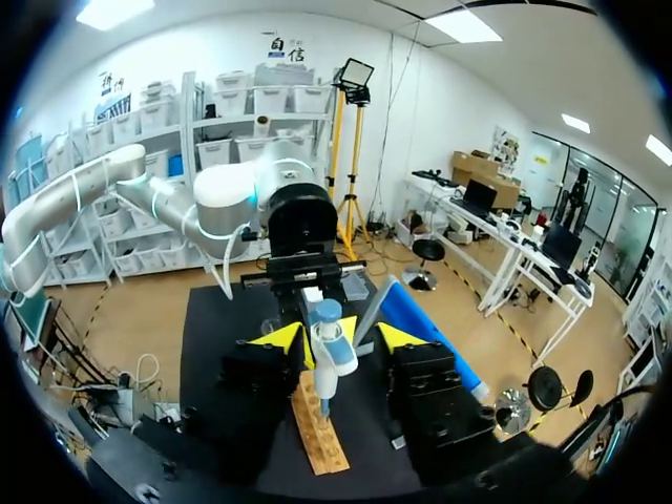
Distance from camera: which is greater, pixel (355, 66) or pixel (361, 230)?
pixel (361, 230)

the depth at pixel (449, 95), in metres?
2.32

Given pixel (153, 287) and pixel (516, 162), return the one closer to the camera.
pixel (153, 287)

what's the real distance pixel (411, 125) to pixel (361, 230)
In metres, please.
1.51

How far off is pixel (411, 125) from whoever took this picture, in metres?
2.41

Say the depth of pixel (405, 114). In metres, please.
2.31

